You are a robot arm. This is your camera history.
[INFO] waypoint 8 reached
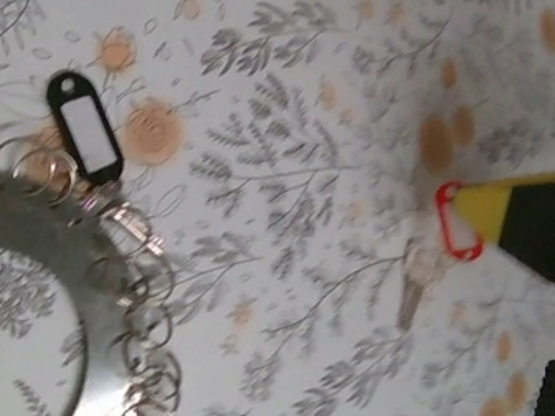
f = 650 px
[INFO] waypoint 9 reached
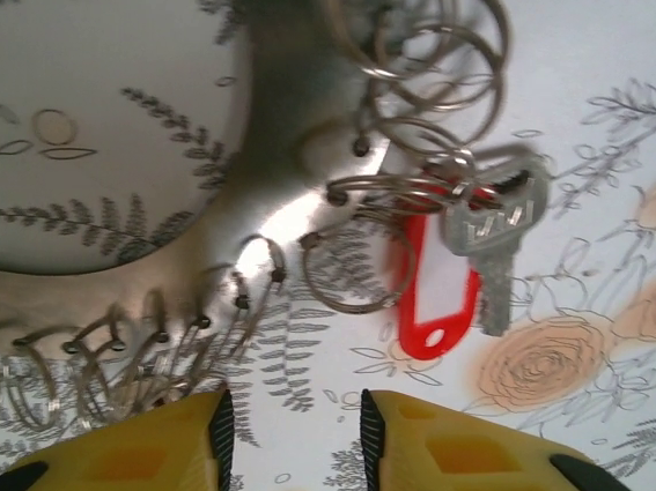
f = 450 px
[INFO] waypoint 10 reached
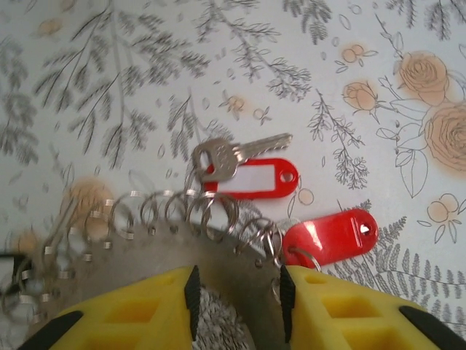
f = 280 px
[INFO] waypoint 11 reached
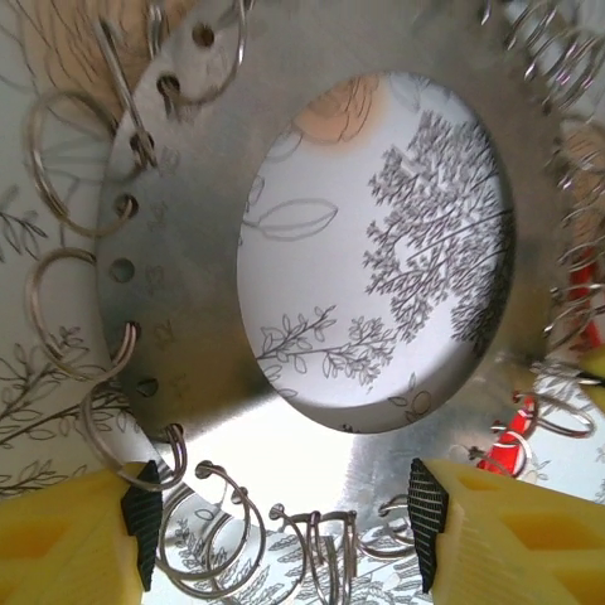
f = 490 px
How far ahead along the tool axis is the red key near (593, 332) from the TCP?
3.5 in

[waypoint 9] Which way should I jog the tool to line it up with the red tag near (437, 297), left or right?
right

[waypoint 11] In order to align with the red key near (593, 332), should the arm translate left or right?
right

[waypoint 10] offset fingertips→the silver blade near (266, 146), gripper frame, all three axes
0.6 in to the right, 0.8 in up and 3.0 in forward

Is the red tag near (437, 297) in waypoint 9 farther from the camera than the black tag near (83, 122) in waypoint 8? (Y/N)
N

